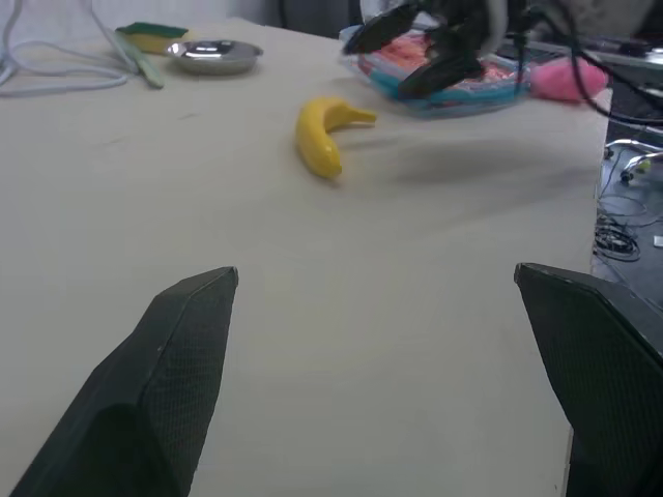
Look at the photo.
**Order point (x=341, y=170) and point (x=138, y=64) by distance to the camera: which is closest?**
Point (x=341, y=170), by the look of it.

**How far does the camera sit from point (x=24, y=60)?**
53.2 cm, roughly.

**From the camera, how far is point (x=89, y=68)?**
53.4 cm.

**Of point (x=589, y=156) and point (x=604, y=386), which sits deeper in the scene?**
The farther one is point (x=589, y=156).

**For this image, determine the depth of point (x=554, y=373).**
Around 8.3 cm.

